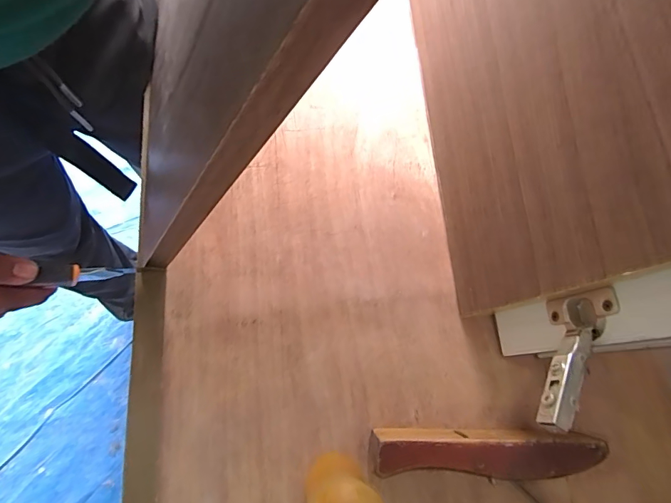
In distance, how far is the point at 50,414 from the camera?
3.030ft

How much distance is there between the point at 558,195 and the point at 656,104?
0.081 metres

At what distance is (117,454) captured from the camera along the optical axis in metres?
0.918

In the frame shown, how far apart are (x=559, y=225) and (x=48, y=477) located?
1093 mm

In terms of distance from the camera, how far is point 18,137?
1.286 ft

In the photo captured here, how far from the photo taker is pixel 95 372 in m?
0.961

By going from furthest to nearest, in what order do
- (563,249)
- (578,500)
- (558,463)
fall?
1. (578,500)
2. (558,463)
3. (563,249)

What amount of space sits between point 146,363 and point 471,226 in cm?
33.3

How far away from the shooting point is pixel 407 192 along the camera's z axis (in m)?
0.457

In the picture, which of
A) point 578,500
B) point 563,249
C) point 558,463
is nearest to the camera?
point 563,249

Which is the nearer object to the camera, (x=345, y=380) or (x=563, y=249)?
(x=563, y=249)

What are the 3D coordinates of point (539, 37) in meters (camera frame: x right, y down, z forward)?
(0.164, -0.172, 0.332)

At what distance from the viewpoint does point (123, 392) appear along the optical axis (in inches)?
37.20

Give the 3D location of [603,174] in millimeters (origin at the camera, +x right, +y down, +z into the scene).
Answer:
(178, -51, 275)

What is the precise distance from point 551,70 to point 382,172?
19.1 cm

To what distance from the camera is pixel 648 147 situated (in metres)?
0.250

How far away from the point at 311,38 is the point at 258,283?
0.296 meters

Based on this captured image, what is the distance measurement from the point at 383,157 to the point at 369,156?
1.6 centimetres

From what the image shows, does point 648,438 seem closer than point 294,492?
No

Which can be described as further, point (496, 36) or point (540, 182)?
point (496, 36)

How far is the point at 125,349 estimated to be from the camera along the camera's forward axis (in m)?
0.977

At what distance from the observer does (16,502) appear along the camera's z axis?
86.8 cm

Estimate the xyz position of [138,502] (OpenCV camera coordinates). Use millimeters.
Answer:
(-165, 211, 348)
